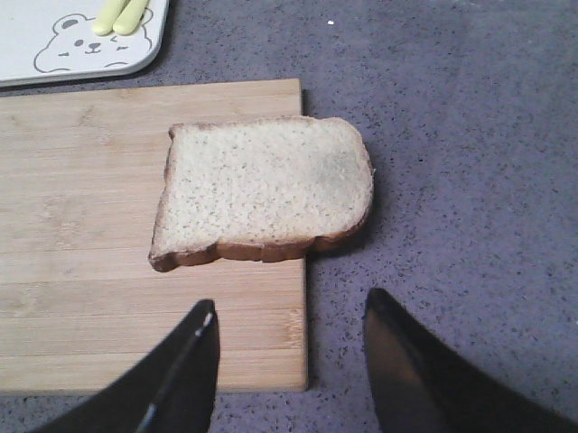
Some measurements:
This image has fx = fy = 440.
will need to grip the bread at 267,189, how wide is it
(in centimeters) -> 13.5 centimeters
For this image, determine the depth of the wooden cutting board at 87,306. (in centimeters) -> 26.9 centimeters
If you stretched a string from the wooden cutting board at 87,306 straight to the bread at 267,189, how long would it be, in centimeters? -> 13.0 centimeters
